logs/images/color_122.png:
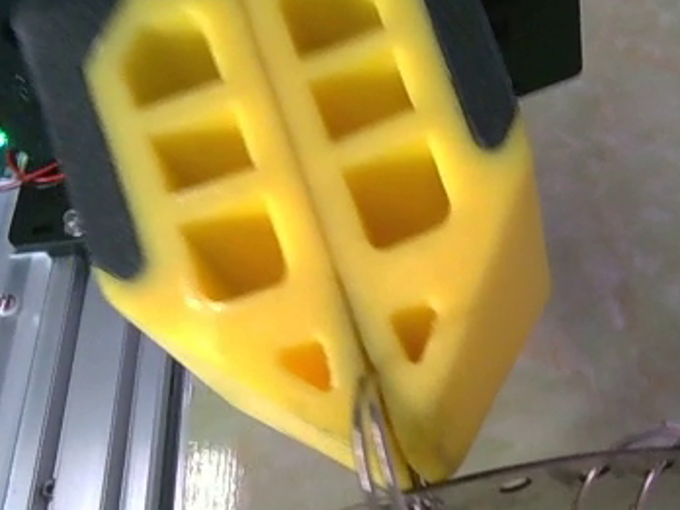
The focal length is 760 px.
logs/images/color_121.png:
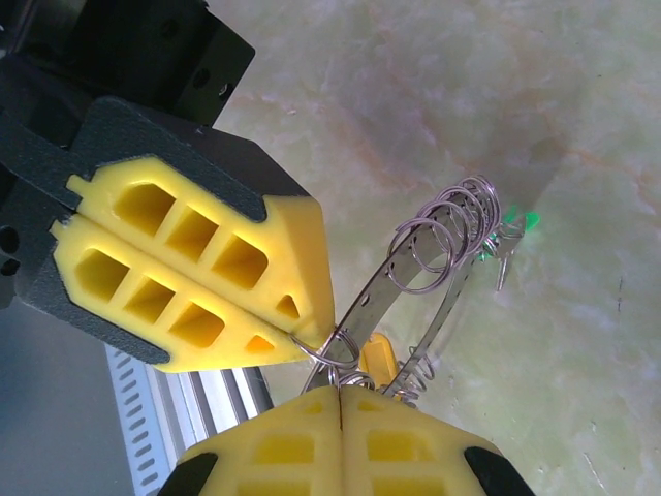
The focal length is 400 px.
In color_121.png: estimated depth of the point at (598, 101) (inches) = 9.6
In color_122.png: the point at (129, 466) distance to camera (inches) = 12.8
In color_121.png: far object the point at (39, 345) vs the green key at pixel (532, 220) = point at (39, 345)
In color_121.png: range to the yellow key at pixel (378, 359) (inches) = 10.1
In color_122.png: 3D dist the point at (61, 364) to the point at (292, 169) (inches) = 11.9
